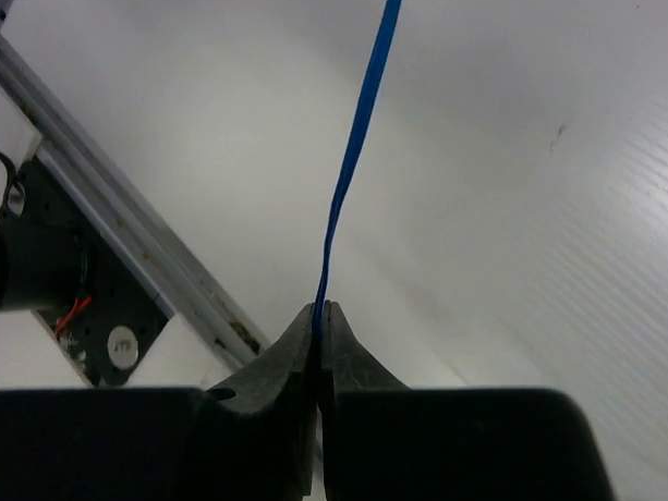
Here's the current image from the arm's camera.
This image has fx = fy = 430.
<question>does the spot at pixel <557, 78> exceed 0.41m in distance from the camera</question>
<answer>no</answer>
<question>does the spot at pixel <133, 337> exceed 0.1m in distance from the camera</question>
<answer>yes</answer>
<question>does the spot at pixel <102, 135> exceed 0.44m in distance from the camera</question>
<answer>no</answer>
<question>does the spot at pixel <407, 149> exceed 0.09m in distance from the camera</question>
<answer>yes</answer>
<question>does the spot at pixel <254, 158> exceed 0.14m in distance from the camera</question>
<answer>yes</answer>
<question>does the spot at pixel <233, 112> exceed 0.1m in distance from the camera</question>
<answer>yes</answer>
